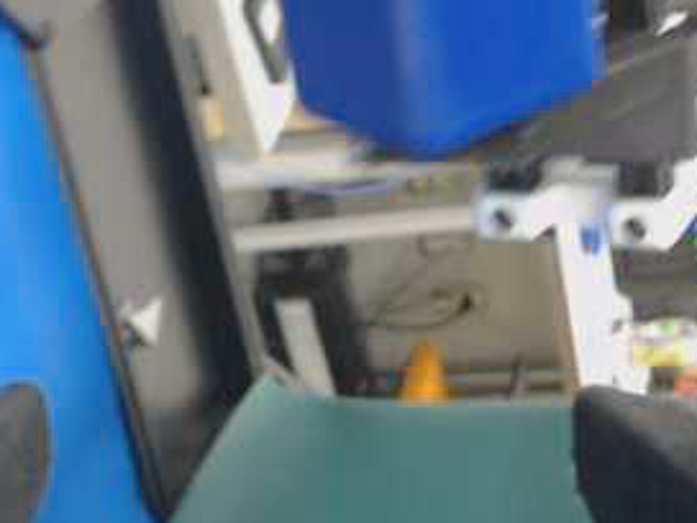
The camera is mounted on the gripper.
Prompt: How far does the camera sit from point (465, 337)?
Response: 3.539 meters

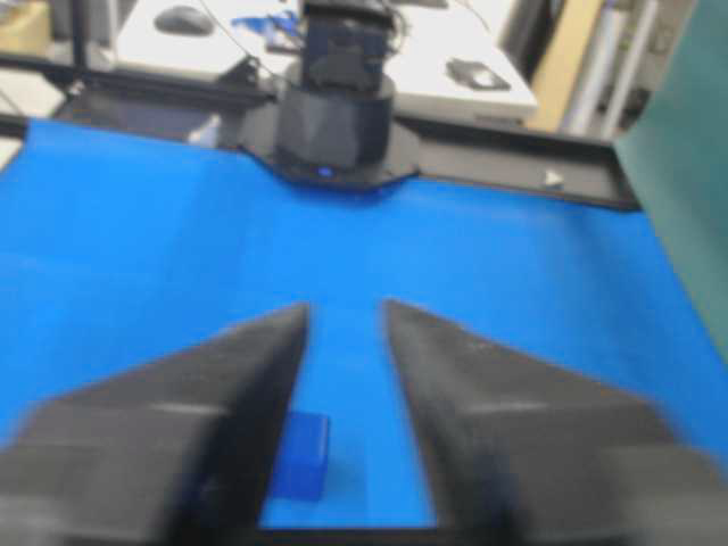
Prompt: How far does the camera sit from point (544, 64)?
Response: 2.686 meters

